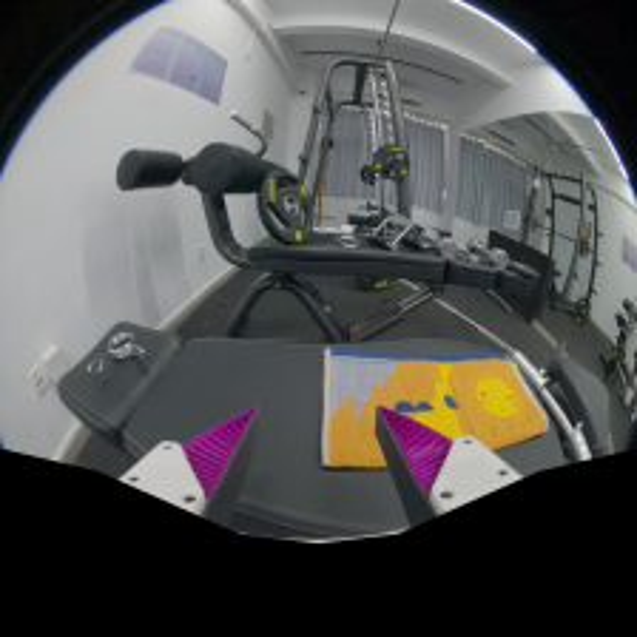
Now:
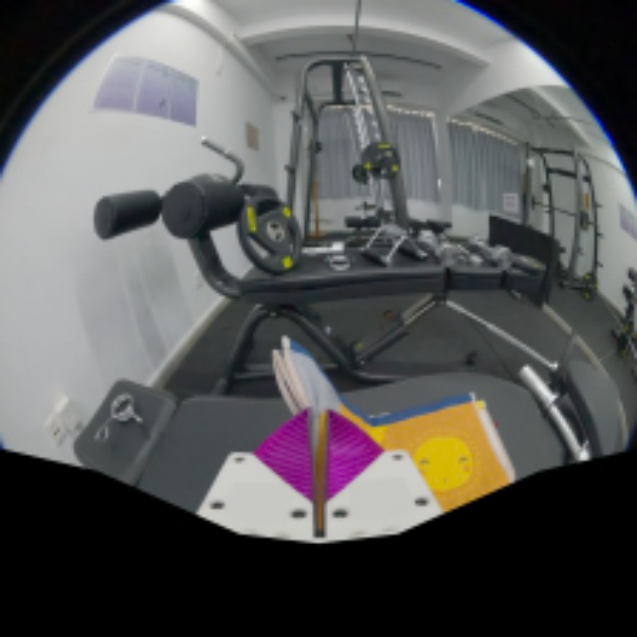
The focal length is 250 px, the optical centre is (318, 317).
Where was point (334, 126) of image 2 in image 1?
[348, 126]
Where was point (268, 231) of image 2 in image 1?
[285, 204]
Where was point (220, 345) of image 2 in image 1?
[214, 319]
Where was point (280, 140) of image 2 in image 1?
[293, 133]
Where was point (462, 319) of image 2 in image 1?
[453, 323]
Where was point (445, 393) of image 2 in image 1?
[446, 354]
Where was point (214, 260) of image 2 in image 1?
[226, 228]
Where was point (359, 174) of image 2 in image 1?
[367, 175]
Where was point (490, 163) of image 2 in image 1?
[497, 181]
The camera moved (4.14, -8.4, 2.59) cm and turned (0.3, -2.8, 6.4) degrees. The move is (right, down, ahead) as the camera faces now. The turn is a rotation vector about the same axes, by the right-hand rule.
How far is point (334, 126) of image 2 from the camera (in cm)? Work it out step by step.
Same point in image 1: (348, 126)
Lens distortion: too large to triangulate
Estimated depth ≈ 343.9 cm
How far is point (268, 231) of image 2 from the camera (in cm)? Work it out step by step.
Same point in image 1: (285, 204)
Lens distortion: too large to triangulate
Estimated depth ≈ 73.0 cm
